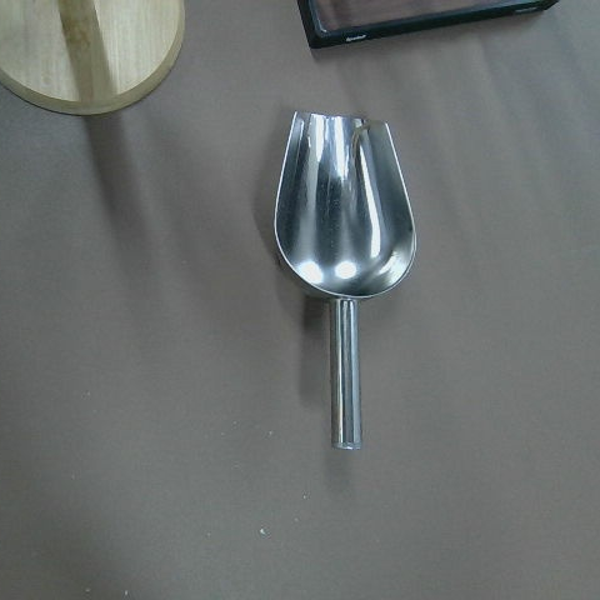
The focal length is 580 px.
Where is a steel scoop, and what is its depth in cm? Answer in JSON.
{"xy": [346, 213], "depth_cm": 39.8}
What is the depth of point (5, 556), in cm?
36.9
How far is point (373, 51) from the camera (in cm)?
44.1
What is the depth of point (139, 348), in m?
0.39
